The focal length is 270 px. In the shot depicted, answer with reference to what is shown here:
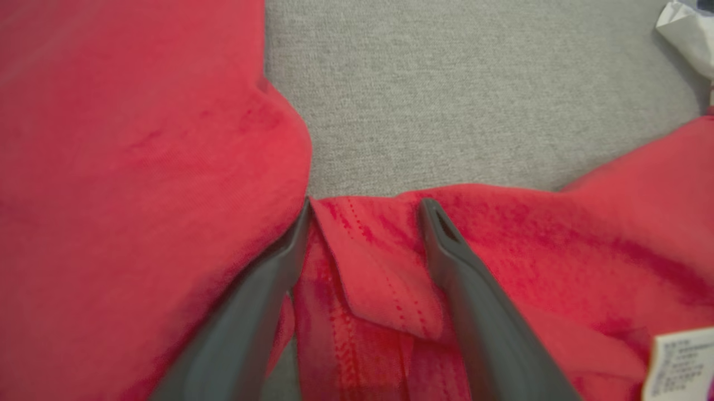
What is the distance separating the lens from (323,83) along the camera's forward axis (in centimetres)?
11.9

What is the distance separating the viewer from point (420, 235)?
0.097m

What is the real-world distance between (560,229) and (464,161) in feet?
0.141

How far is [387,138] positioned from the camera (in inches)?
4.48

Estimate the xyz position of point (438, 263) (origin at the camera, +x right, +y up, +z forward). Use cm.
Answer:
(2.5, -2.2, 8.3)

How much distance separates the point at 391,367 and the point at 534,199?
0.073 meters

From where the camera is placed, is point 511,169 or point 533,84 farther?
point 533,84

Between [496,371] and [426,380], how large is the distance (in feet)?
0.108

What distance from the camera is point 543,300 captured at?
93 millimetres

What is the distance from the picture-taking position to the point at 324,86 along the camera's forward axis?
0.118m

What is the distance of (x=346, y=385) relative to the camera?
78mm

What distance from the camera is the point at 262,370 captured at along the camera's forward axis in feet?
0.215

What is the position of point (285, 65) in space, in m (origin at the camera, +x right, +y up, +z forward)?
(-0.032, 0.055, 0.120)

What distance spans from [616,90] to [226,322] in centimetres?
21.6

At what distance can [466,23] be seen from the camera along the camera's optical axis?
15.0 centimetres

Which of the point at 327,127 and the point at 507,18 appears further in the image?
the point at 507,18

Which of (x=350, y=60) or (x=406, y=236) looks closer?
(x=406, y=236)

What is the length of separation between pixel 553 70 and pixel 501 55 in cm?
3.1

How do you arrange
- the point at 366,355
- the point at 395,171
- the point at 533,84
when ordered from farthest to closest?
1. the point at 533,84
2. the point at 395,171
3. the point at 366,355

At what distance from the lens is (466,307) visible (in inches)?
2.64

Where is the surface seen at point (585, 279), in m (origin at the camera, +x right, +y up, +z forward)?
(0.082, -0.032, 0.095)

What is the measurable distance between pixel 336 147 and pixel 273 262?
5.2 centimetres

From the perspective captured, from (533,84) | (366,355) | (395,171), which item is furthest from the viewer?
(533,84)
